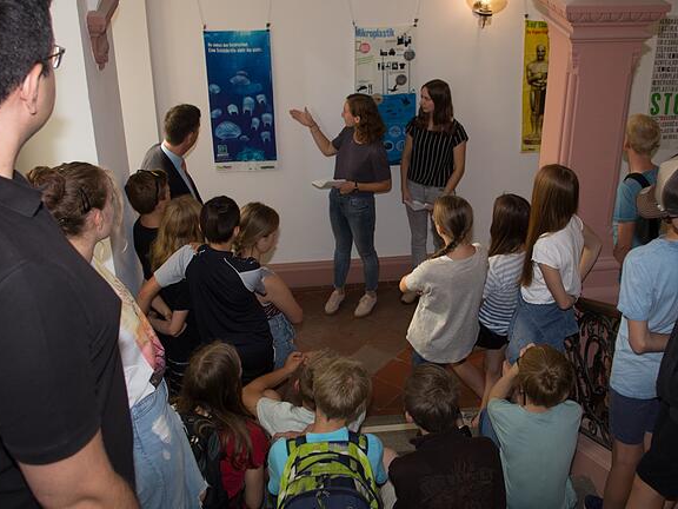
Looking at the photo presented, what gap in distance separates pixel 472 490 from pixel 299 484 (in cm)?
62

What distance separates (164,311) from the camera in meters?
3.75

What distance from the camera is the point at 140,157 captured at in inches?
238

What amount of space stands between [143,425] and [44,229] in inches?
49.2

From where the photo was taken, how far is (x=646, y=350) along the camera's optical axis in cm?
278

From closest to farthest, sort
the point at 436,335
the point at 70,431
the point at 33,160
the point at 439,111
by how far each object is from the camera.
the point at 70,431
the point at 33,160
the point at 436,335
the point at 439,111

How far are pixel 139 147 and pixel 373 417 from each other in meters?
3.14

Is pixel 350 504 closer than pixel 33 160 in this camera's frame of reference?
Yes

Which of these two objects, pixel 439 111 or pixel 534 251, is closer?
pixel 534 251

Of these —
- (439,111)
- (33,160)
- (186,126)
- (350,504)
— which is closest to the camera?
(350,504)

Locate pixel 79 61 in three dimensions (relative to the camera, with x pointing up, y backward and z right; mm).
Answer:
(876, -3216, -1178)

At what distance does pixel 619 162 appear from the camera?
457 centimetres

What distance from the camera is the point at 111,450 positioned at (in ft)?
4.48

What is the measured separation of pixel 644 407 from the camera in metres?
2.95

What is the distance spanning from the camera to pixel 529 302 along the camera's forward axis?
368cm

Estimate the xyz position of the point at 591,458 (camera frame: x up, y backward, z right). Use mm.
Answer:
(-1094, -3631, 1352)

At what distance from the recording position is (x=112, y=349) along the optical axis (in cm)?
130

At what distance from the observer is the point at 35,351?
111 centimetres

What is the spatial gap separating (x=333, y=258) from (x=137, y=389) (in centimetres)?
437

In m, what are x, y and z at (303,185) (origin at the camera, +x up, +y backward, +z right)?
(0.64, -6.43, -0.33)

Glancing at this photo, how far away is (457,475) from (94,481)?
1.53 metres

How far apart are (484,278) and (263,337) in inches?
50.0

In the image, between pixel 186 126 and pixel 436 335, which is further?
pixel 186 126
